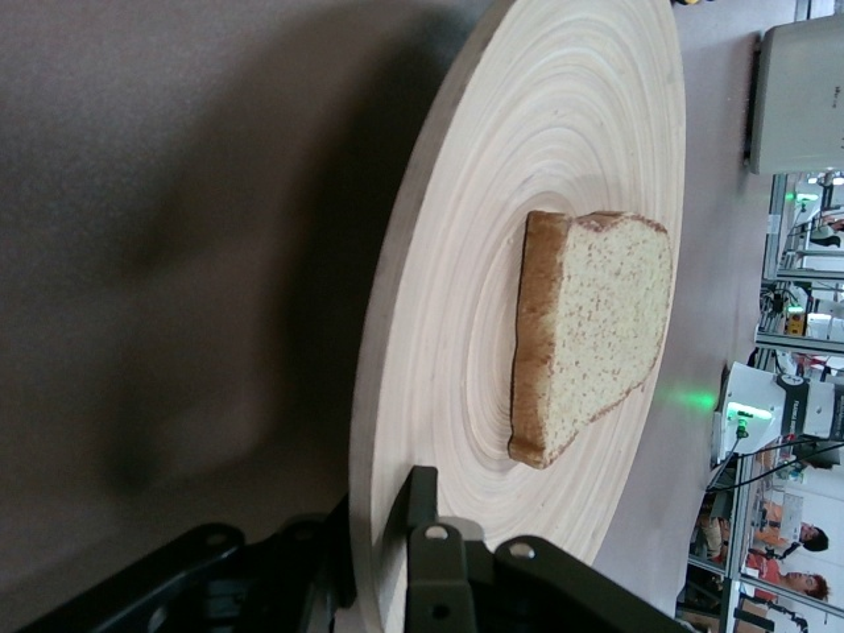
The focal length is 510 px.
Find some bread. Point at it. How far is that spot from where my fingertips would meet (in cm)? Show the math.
Where the fingertips would meet: at (394, 515), depth ~ 16.4 cm
Bread: at (594, 331), depth ~ 25.0 cm
Forward = object depth - fingertip depth = 25.0 - 16.4 = 8.6 cm
Right of the fingertips ~ 9.3 cm
Down from the fingertips ~ -5.8 cm
Distance = sqrt(forward**2 + right**2 + down**2) = sqrt(8.6**2 + 9.3**2 + (-5.8)**2) = 13.9 cm
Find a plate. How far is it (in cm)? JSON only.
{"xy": [579, 133], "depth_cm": 22.9}
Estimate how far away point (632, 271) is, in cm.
27.1
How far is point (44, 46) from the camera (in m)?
0.099
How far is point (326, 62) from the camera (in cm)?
15.4
